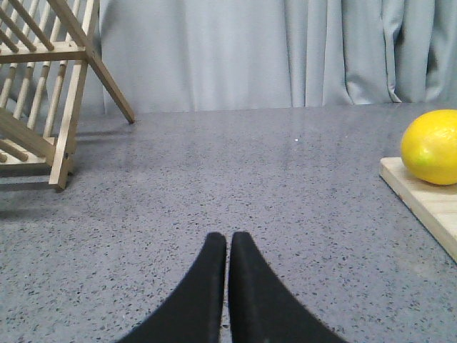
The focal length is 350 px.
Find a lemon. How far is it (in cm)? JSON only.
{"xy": [429, 141], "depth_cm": 29.2}
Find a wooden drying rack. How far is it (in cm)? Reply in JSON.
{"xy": [29, 144], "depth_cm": 34.8}
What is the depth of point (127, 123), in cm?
63.7
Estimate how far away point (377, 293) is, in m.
0.225
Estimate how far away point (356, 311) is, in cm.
21.3
